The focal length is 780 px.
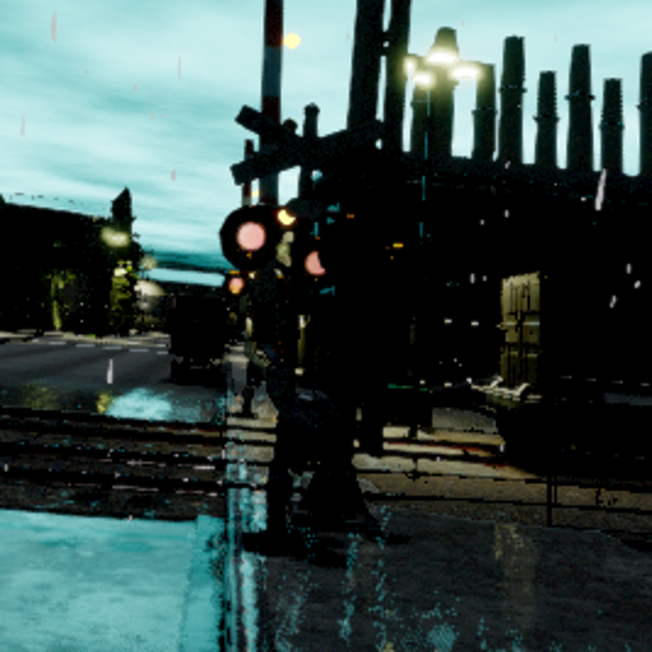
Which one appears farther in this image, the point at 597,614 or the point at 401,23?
the point at 401,23

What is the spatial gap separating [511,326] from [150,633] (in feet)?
44.9

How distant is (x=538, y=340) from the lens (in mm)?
17669

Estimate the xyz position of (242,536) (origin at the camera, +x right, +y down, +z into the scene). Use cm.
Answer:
(-98, 225, 954)

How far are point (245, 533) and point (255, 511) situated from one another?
145 centimetres

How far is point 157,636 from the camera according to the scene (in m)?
7.36

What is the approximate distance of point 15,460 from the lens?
13.7 meters

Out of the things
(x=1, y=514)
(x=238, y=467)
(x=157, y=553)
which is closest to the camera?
(x=157, y=553)

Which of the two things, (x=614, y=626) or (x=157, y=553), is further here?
(x=157, y=553)

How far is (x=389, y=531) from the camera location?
35.5ft

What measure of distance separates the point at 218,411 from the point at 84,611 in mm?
16675

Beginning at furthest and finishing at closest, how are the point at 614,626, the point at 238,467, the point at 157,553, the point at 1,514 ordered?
the point at 238,467
the point at 1,514
the point at 157,553
the point at 614,626

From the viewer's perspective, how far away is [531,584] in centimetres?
912

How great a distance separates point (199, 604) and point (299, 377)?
34.1 metres

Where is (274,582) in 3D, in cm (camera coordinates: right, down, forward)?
(-53, 236, 825)

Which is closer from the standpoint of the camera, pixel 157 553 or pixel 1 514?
pixel 157 553

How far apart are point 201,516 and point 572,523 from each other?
17.6ft

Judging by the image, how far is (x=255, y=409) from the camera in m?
24.1

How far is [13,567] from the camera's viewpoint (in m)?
8.68

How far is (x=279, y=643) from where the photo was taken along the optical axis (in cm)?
677

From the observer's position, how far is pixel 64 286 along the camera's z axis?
78.6 metres

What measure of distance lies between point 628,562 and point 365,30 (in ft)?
25.4

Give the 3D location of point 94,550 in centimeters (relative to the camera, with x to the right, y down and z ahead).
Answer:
(-269, 244, 956)
